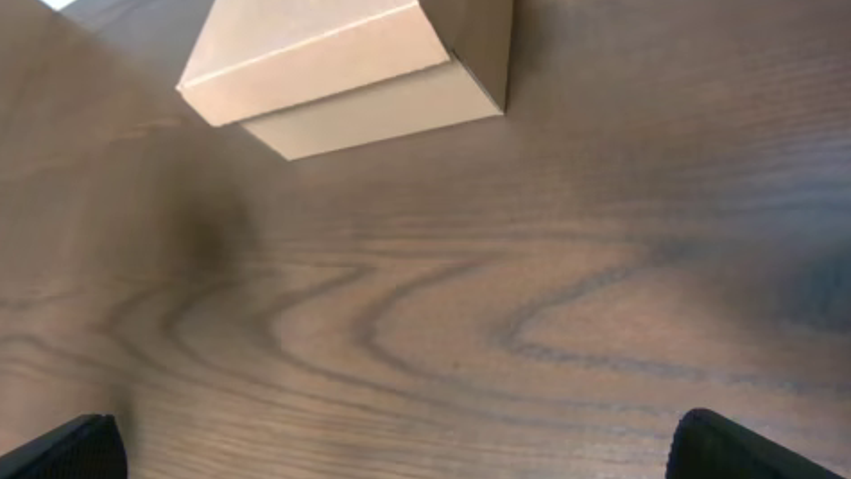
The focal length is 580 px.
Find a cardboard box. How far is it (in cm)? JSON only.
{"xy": [350, 56], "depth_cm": 32.7}
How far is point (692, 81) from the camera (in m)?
0.31
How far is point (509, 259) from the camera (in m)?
0.33
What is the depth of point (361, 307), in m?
0.38
